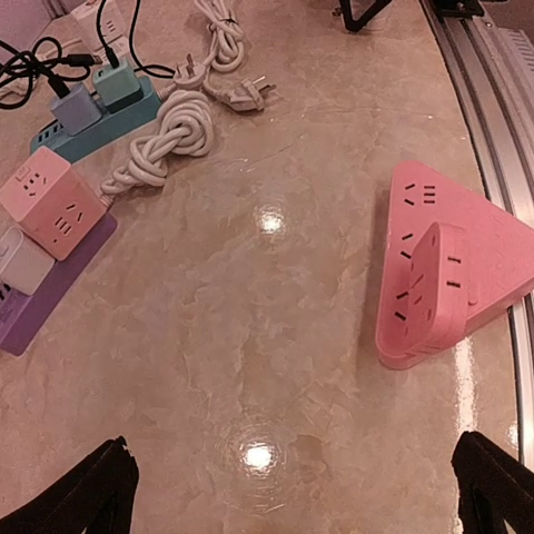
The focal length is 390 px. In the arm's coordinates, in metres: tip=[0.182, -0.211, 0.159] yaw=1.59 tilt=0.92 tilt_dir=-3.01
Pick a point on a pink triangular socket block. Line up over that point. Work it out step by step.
Pink triangular socket block: at (512, 258)
Where the gripper would land: (328, 453)
Gap right in the picture ≈ 0.126 m
Gap up in the picture ≈ 0.104 m
Picture right, in the arm's axes = (cos(yaw), sin(yaw)) = (cos(1.59), sin(1.59)) = (-0.019, 1.000)
Picture up, in the arm's axes = (-sin(yaw), cos(yaw)) = (-1.000, -0.019)
Move = gap right * picture right + gap up * picture up = 0.126 * (-0.019, 1.000) + 0.104 * (-1.000, -0.019) = (-0.106, 0.124) m
New position = tip + move = (0.182, -0.211) + (-0.106, 0.124) = (0.076, -0.087) m
Distance to move = sqrt((-0.106)^2 + 0.124^2) = 0.163 m
Already lined up (within 0.02 m)? 0.163 >= 0.02, so no
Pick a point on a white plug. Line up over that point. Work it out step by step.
White plug: at (17, 261)
Where the gripper would land: (328, 453)
Gap right in the picture ≈ -0.223 m
Gap up in the picture ≈ 0.124 m
Picture right, in the arm's axes = (cos(yaw), sin(yaw)) = (cos(1.59), sin(1.59)) = (-0.019, 1.000)
Picture up, in the arm's axes = (-sin(yaw), cos(yaw)) = (-1.000, -0.019)
Move = gap right * picture right + gap up * picture up = -0.223 * (-0.019, 1.000) + 0.124 * (-1.000, -0.019) = (-0.120, -0.225) m
New position = tip + move = (0.182, -0.211) + (-0.120, -0.225) = (0.062, -0.436) m
Distance to move = sqrt((-0.120)^2 + (-0.225)^2) = 0.255 m
Already lined up (within 0.02 m)? 0.255 >= 0.02, so no
